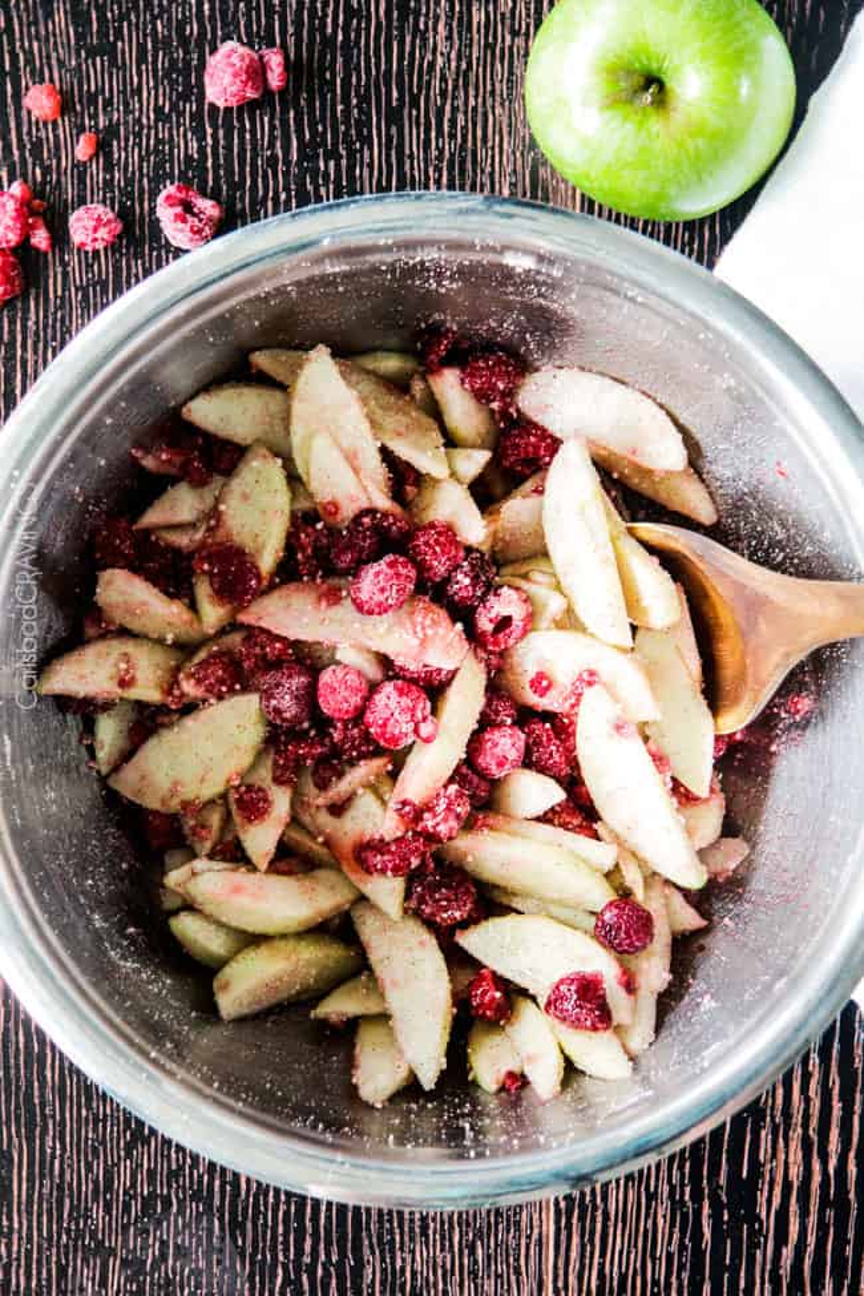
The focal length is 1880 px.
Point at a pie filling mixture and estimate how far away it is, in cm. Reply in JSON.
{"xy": [412, 707], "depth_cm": 54.5}
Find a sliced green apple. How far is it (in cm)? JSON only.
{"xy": [632, 788], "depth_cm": 54.9}
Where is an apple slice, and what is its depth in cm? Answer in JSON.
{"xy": [356, 629], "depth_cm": 55.0}
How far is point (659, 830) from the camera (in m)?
0.549
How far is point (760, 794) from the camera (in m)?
0.575
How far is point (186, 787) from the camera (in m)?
0.553
